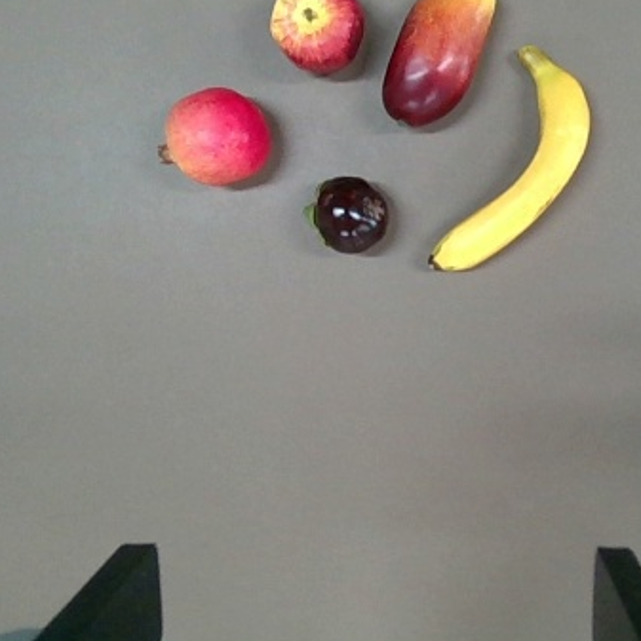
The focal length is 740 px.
Scanning the image column by column from right to left, which do you reach first, the mango-like fruit at (444, 33) or the apple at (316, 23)?
Answer:
the mango-like fruit
To retreat from the banana, should a gripper at the image's centre head left or right in the picture?
Answer:
left
After turning the image 90 degrees counterclockwise, is the mango-like fruit at (444, 33) above or below the apple?
Answer:
above
After a 90-degree counterclockwise rotation of the image, is the banana positioned below or above the dark plum?
Answer:
above
